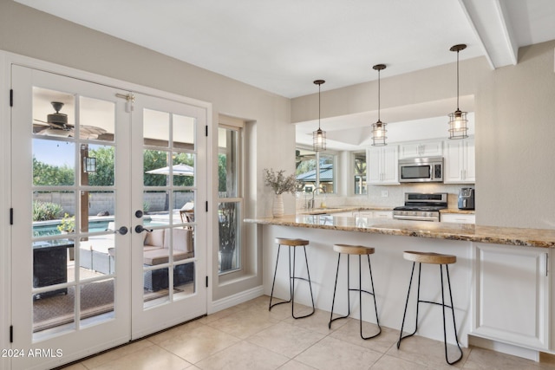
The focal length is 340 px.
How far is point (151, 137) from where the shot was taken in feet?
9.75

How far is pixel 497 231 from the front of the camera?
2.66 metres

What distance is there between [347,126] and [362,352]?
2879 millimetres

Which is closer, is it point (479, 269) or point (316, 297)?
point (479, 269)

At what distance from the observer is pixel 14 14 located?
2203 millimetres

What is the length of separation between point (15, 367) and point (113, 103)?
1.94 meters

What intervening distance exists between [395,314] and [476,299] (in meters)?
0.72

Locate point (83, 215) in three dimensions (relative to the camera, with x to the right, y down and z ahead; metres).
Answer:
(-1.45, 0.23, 2.55)

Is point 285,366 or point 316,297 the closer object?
point 285,366

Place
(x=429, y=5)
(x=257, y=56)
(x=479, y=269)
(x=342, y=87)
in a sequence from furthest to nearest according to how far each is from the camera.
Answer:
(x=342, y=87), (x=257, y=56), (x=479, y=269), (x=429, y=5)

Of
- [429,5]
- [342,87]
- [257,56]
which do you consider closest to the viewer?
[429,5]

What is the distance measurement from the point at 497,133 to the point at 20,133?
3.69 metres

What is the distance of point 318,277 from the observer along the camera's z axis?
361 cm

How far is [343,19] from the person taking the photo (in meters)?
2.41

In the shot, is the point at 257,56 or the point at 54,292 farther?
the point at 257,56

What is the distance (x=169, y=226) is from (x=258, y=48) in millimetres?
1762

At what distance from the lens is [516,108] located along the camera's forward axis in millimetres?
2904

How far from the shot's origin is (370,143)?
6406 mm

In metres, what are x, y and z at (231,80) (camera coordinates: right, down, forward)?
(-0.50, -1.13, 3.69)

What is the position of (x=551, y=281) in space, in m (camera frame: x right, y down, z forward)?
(1.91, 0.67, 2.39)

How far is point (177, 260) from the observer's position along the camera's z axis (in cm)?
318

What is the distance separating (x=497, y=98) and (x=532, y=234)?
1.22 m

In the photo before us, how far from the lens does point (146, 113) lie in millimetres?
2943
